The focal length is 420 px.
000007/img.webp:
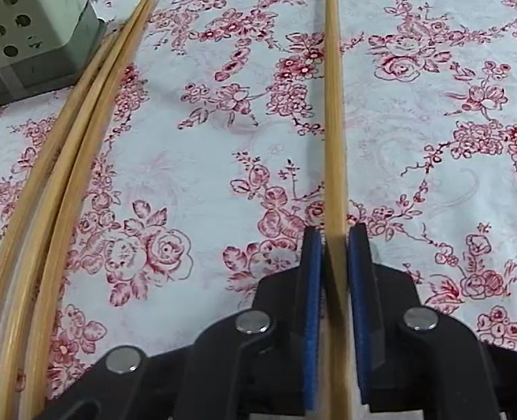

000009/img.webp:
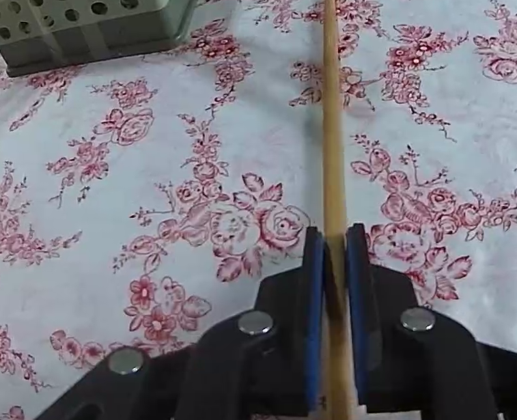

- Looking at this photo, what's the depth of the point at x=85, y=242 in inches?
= 6.0
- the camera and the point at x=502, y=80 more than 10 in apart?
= No.
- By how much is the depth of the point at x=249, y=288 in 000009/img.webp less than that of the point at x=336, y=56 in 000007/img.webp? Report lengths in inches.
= 1.7
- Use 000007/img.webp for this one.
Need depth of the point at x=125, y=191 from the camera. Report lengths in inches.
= 6.3
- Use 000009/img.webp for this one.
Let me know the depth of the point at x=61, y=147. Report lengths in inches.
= 7.1
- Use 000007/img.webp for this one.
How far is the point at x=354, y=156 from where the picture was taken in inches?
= 5.9
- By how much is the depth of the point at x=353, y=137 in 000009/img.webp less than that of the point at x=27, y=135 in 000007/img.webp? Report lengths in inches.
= 1.5
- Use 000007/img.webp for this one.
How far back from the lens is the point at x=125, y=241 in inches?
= 5.9
